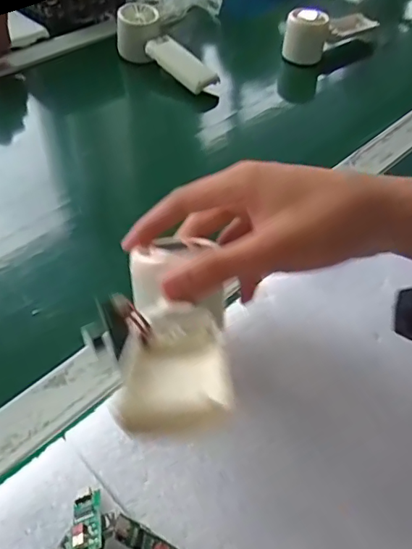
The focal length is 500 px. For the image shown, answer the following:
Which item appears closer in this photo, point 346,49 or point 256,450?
point 256,450

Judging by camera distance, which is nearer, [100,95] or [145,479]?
[145,479]

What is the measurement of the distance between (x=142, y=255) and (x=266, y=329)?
11.1cm

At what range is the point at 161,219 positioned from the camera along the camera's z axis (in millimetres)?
304

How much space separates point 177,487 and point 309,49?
23.94 inches

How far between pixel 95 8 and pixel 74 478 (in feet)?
2.373

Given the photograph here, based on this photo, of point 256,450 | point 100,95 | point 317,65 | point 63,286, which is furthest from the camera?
point 100,95

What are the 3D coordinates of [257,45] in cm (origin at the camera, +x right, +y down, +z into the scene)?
(12.7, -56.5, 124.8)

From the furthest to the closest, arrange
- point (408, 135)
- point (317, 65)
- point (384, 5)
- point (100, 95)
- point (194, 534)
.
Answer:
point (384, 5) > point (100, 95) > point (317, 65) > point (408, 135) > point (194, 534)

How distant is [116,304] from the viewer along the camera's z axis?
246mm

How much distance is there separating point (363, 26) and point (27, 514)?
29.64 inches

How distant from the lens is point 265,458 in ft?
0.955

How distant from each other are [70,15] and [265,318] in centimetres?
61.8

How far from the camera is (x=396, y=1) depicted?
3.460 feet

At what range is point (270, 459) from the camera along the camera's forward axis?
291 millimetres

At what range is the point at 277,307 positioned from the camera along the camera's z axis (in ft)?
1.209

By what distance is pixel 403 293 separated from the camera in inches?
11.42

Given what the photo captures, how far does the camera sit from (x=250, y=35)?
1242 millimetres

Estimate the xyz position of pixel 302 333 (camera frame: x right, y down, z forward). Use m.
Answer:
(0.068, 0.041, 0.352)

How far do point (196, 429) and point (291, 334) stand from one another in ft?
0.601

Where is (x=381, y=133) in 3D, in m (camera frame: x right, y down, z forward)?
(0.206, -0.165, 0.591)

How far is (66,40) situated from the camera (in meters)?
0.705

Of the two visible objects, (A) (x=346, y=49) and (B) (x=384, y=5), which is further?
(B) (x=384, y=5)
